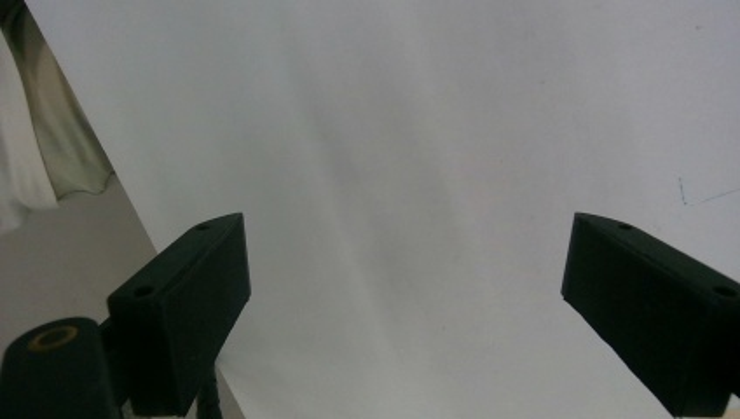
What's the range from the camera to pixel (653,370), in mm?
69 mm.
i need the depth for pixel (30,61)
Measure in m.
0.321 m.
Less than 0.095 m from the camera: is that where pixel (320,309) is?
No.
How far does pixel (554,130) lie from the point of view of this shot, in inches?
6.8 in.
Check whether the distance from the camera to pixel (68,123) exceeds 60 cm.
No.
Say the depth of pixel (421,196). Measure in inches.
7.0 in.
